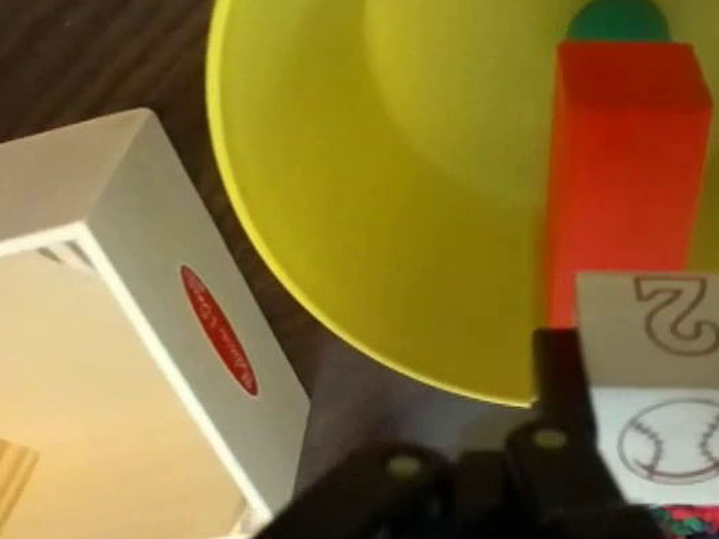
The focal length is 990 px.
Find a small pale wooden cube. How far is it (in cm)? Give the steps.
Position in the image: (676, 369)
Opposite edges: (673, 274), (673, 503)
Size in pixels = 503 - 274 = 229 px
Physical size ≈ 3.8 cm
Depth = focal length * physical size / size in pixels = 990 * 3.8 / 229 = 16.4 cm
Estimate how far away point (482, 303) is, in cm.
29.2
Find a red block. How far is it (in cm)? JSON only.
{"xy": [629, 144], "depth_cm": 19.6}
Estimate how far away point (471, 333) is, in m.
0.29
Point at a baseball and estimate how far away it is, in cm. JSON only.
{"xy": [683, 437], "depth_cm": 15.3}
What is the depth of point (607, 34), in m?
0.26
